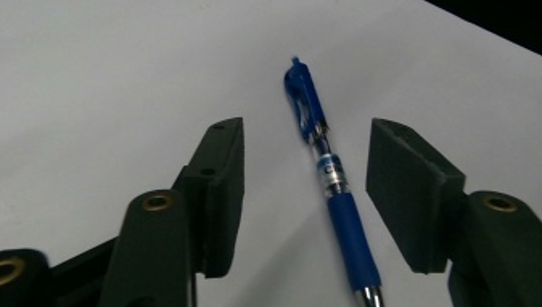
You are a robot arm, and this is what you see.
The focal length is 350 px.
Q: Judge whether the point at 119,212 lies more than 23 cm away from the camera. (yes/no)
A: No
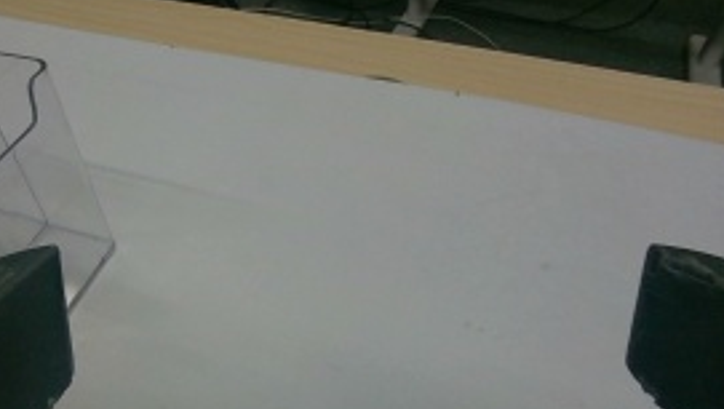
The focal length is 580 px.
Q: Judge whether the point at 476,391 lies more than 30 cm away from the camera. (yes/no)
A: No
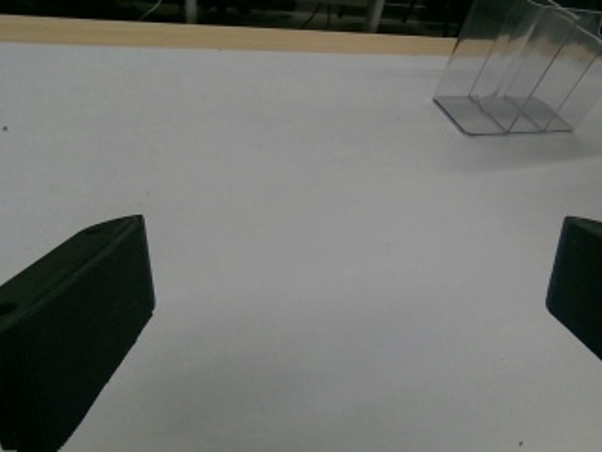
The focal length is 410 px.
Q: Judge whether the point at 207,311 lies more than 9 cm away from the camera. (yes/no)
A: Yes
